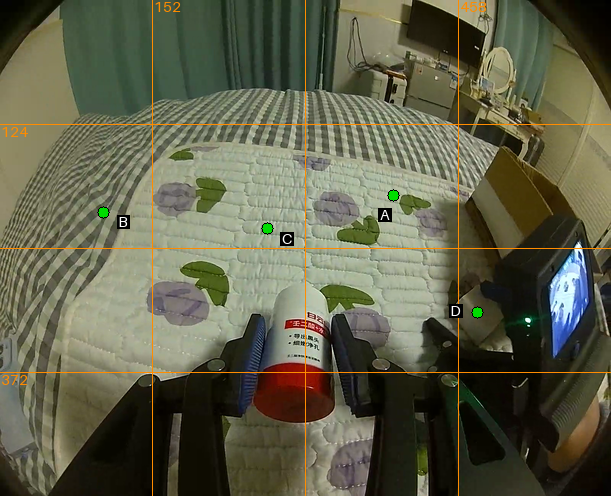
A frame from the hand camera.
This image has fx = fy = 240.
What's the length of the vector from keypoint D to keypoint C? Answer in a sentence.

In the real scene, keypoint D and keypoint C are separated by 224 millimetres, point to point.

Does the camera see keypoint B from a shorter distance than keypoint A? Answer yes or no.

yes

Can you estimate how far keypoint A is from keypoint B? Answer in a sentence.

The real-world distance between keypoint B and keypoint A is approximately 330 millimetres.

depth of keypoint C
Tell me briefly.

Keypoint C is at a depth of 215 millimetres.

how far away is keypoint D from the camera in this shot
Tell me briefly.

Keypoint D lies at roughly 177 millimetres from the camera.

